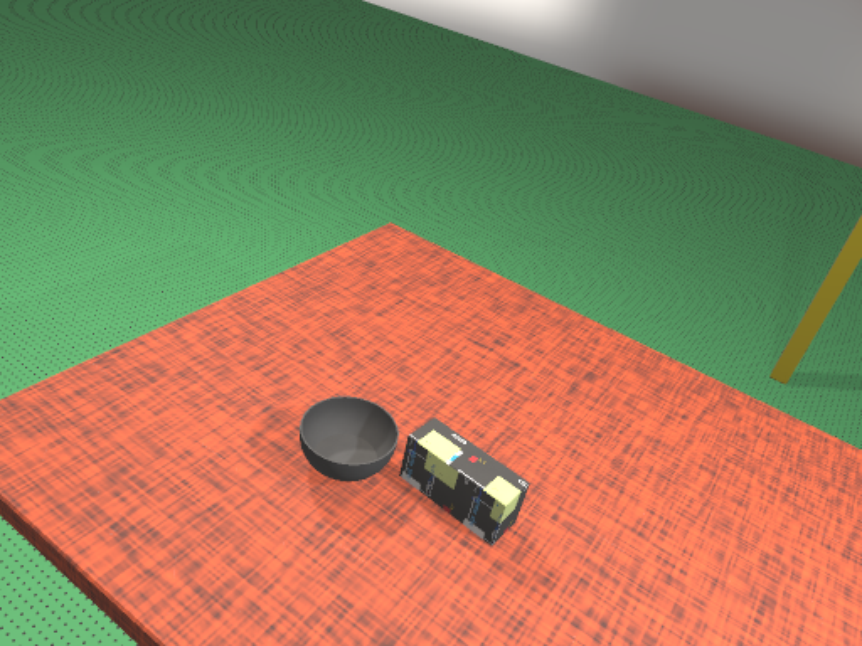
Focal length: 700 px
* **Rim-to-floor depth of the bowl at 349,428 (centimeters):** 3.5
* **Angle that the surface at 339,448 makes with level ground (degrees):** 0
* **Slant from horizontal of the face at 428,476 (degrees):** 90
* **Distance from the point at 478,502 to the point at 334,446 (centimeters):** 15.1
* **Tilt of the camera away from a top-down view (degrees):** 57
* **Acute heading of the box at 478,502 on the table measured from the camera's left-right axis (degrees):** 39
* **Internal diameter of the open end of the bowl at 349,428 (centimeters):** 8.6
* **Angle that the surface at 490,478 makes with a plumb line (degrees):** 90
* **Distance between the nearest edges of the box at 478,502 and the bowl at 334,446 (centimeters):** 0.8
